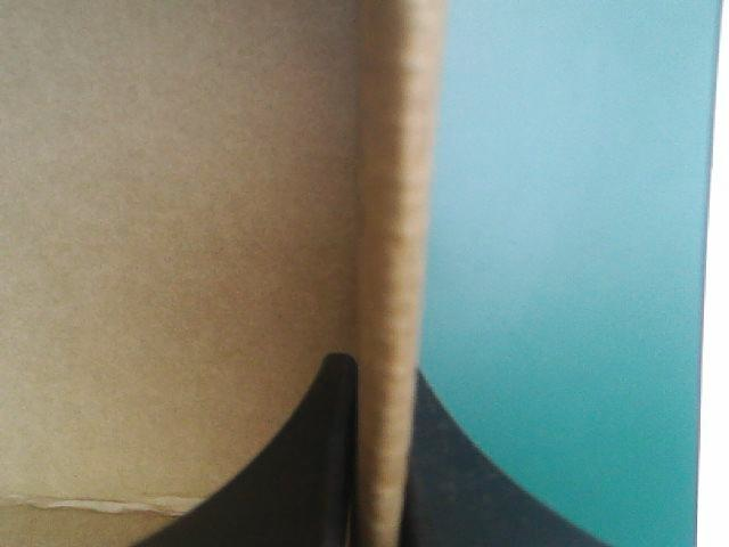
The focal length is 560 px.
Of pixel (673, 65) and pixel (701, 438), the camera is closer to pixel (673, 65).
The range from the camera to pixel (406, 460) is 3.1 in.
Of pixel (409, 512) and pixel (673, 163), the one with the larger depth is pixel (673, 163).
From the viewpoint of this photo, pixel (640, 489) is 9.1 in away.
The distance from the camera to pixel (471, 190) is 7.8 in.
